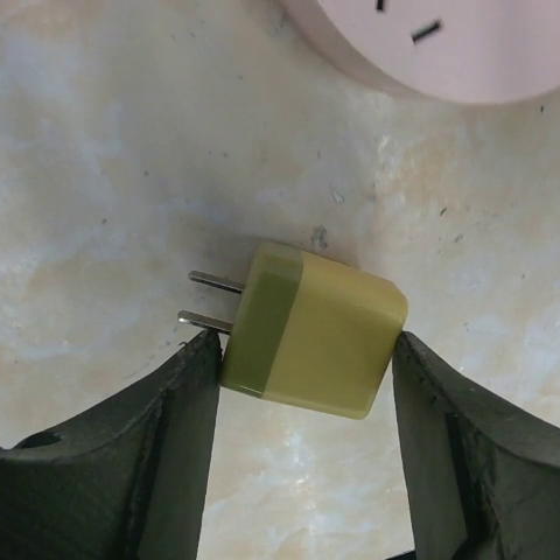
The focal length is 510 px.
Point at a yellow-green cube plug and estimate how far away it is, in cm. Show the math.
Pixel: (319, 333)
Opposite edges: (266, 399), (313, 254)
Span in pixels = √((313 − 266)² + (399 − 254)²) = 152 px
Physical span ≈ 4.3 cm
Distance = focal length × physical span ÷ span in pixels = 510 × 4.3 ÷ 152 = 14.4 cm
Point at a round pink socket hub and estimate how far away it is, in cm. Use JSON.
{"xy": [470, 48], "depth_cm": 11.8}
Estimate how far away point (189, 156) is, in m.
0.142
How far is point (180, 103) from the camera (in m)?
0.136
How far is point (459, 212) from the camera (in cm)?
16.8
